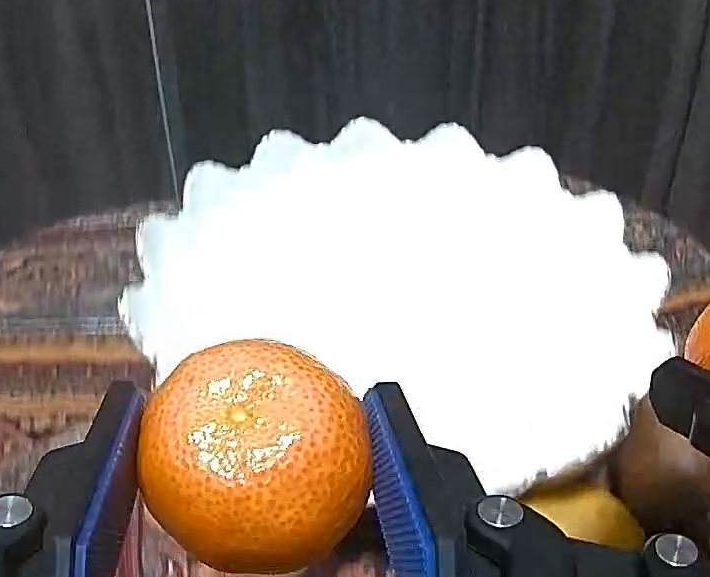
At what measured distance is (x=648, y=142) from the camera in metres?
0.546

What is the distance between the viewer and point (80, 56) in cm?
64.7

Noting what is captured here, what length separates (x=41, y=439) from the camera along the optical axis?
28.4 centimetres

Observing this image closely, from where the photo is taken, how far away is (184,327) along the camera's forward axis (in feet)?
1.024

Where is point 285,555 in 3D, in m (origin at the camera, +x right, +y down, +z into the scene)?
(-0.010, 0.046, 0.097)

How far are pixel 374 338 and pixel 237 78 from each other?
20.06 inches

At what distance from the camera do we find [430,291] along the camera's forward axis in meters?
0.381

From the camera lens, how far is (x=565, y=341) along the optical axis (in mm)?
337

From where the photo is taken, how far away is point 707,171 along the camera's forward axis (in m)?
0.486

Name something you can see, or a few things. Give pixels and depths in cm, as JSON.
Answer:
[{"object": "patterned cloth", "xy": [20, 362], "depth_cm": 32.4}]

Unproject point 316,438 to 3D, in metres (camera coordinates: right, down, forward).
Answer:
(-0.006, 0.025, 0.101)

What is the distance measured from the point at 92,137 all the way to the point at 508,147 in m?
0.556

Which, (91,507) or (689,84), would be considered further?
(689,84)

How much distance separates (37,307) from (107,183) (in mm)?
450

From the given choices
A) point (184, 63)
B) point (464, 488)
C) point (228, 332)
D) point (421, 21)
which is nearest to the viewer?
point (464, 488)

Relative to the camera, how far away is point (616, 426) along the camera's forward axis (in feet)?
0.750

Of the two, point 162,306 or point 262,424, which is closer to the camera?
point 262,424

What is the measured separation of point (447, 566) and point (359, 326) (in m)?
0.286
